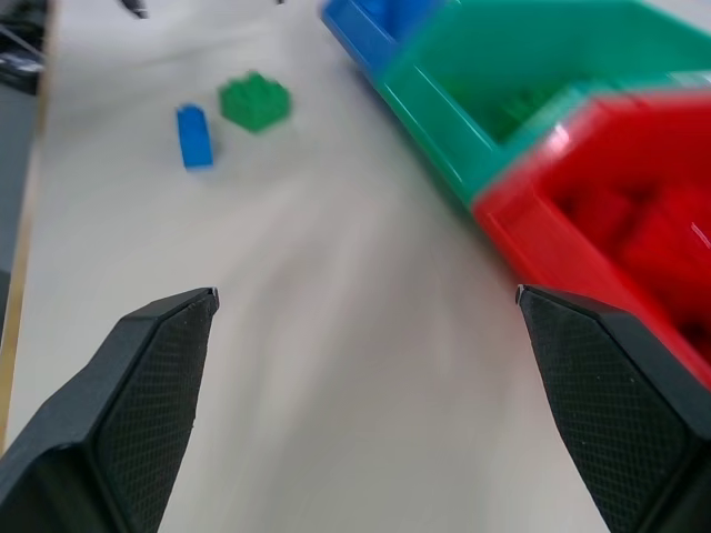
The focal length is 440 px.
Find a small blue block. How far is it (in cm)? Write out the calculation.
Pixel: (193, 132)
Endpoints: (180, 138), (208, 134)
Size in the image = sqrt((208 - 180)**2 + (138 - 134)**2) = 28 px
True size ~ 1.4 cm
Distance = focal length * true size / size in the image = 440 * 1.4 / 28 = 22.0 cm
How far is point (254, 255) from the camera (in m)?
0.21
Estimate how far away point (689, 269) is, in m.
0.15
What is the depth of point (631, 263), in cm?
15.6
